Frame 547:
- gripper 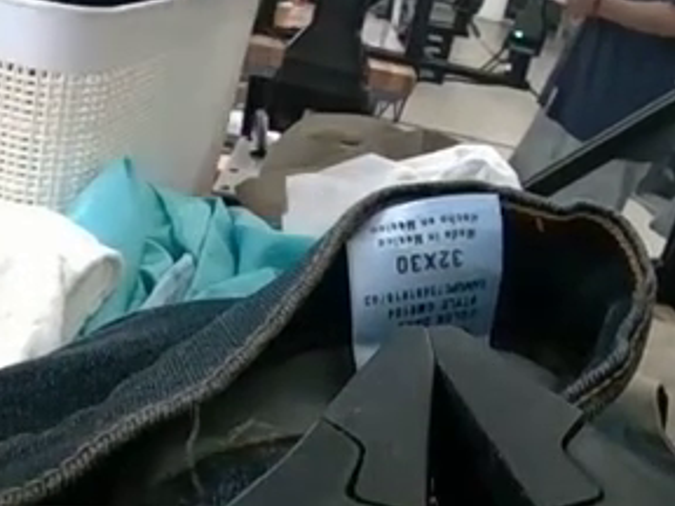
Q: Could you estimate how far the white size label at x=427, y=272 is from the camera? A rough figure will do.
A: 6 in
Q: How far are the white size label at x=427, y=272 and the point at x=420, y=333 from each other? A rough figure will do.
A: 2 in
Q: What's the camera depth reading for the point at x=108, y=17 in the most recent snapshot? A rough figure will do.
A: 11 in
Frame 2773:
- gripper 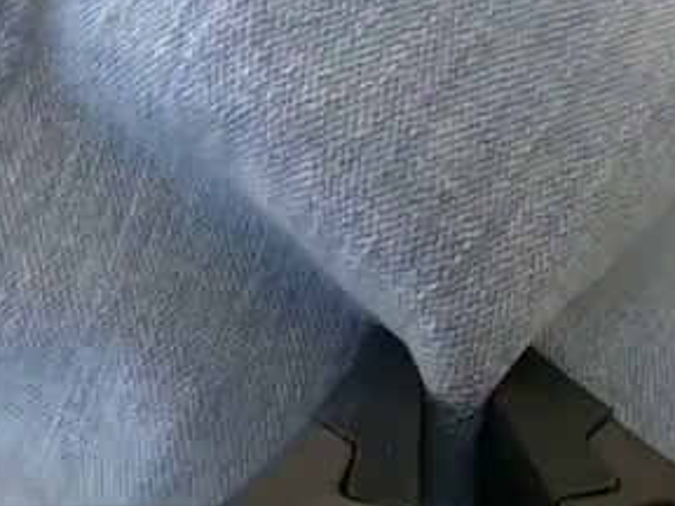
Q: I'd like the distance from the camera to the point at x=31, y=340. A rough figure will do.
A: 4 in
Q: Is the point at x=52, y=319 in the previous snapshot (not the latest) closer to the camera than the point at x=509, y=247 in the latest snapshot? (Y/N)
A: N
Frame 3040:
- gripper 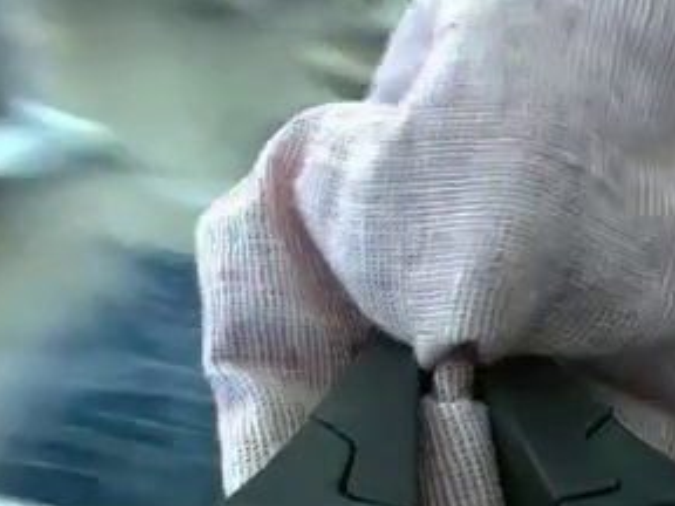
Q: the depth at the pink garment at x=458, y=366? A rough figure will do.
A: 4 in
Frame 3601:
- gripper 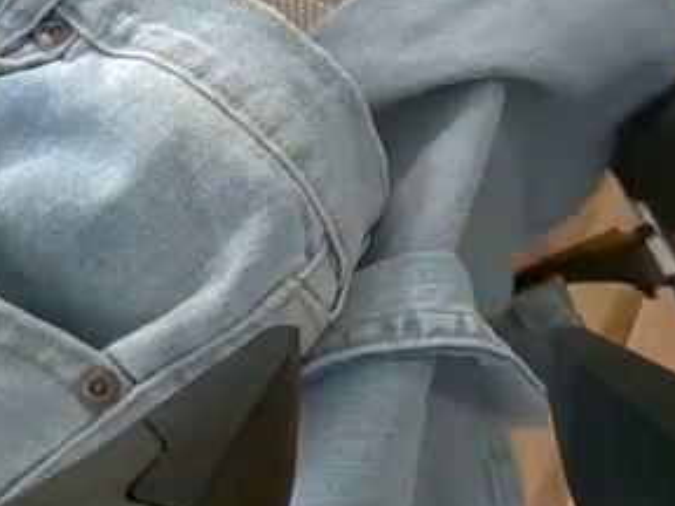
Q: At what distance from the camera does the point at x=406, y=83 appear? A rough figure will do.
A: 9 in
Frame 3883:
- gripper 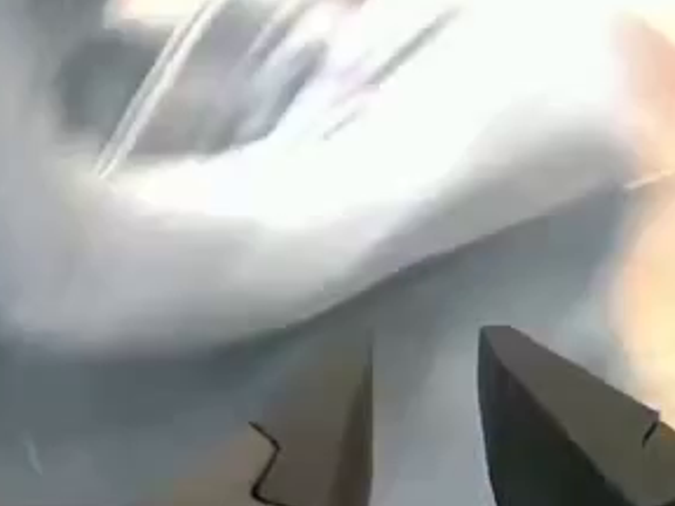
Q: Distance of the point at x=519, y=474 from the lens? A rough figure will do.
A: 3 in
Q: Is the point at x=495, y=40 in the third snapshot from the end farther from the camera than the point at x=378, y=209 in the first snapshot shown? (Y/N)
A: N
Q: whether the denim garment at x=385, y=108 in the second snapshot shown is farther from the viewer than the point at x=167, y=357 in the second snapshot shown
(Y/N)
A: N
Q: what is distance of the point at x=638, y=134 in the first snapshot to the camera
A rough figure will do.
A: 27 in
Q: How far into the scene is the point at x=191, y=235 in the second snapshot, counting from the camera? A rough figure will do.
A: 4 in
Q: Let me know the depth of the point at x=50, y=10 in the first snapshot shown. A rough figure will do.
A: 10 in
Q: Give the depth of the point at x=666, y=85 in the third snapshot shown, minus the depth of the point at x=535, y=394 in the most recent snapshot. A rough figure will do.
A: 1 in
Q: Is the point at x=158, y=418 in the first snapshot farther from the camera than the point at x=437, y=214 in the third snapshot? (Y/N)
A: Y
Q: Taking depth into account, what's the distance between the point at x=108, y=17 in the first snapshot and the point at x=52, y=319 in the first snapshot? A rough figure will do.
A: 5 in
